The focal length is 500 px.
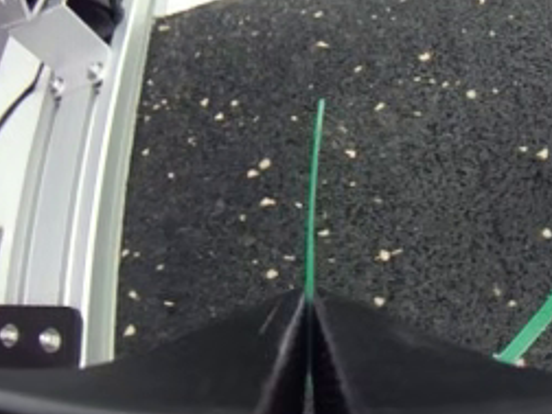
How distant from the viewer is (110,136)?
30.4 cm

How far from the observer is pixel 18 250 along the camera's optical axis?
0.298 m

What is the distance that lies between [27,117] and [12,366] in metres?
0.243

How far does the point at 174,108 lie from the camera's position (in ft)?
1.039

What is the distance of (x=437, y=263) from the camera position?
0.218 metres

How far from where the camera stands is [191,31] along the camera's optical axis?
0.338 metres

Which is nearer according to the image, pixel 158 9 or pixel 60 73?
pixel 60 73

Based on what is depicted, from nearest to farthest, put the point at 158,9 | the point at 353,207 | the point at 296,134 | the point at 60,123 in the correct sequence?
the point at 353,207, the point at 296,134, the point at 60,123, the point at 158,9

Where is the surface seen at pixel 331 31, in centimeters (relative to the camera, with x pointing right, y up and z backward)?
(3.3, 10.6, -28.8)

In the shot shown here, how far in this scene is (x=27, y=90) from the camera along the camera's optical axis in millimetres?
421

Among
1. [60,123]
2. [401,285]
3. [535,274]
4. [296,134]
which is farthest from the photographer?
[60,123]

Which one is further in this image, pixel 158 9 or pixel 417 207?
pixel 158 9

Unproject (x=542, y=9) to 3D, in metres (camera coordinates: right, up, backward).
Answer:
(0.149, 0.110, -0.236)

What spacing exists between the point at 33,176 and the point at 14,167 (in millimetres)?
97

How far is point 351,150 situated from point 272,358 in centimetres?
20.2

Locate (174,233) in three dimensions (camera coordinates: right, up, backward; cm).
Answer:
(-5.8, -1.5, -28.2)

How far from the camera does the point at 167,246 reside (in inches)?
11.02

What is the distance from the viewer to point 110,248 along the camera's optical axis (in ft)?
0.951

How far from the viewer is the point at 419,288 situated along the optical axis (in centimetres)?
21.7

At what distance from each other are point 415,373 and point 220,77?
0.923ft

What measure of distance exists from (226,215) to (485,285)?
139 millimetres

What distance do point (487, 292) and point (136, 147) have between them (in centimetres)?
23.0

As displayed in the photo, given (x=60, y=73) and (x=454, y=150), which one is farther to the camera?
(x=60, y=73)
